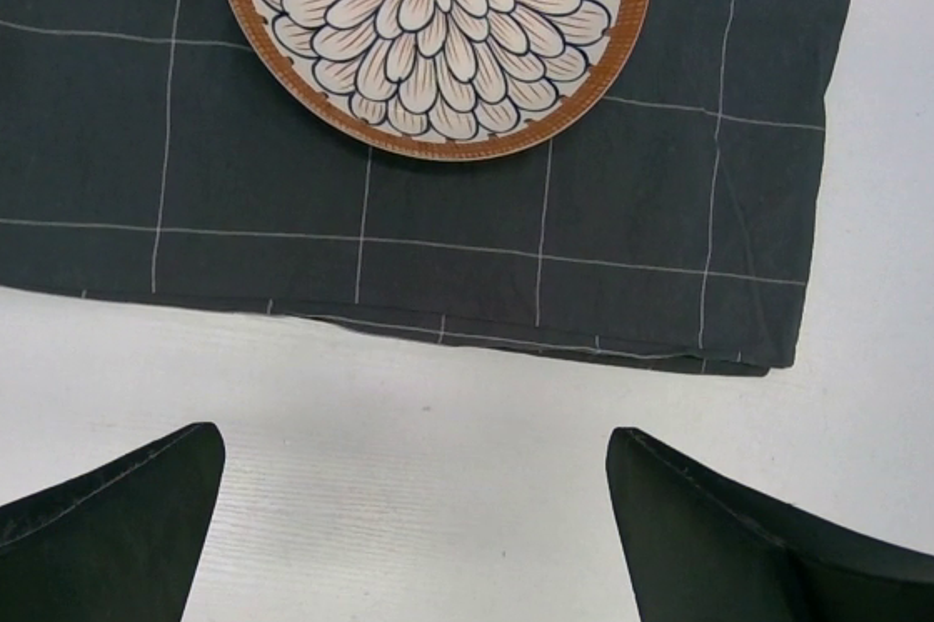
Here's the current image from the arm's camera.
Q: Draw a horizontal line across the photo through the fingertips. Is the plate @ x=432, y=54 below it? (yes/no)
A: No
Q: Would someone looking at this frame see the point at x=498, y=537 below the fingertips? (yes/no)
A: Yes
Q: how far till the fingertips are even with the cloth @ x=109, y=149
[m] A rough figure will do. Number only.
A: 0.19
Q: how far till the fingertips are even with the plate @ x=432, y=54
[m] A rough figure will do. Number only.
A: 0.24
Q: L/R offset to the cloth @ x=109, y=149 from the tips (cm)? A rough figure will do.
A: left by 15
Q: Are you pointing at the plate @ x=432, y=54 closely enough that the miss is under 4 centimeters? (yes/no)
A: Yes
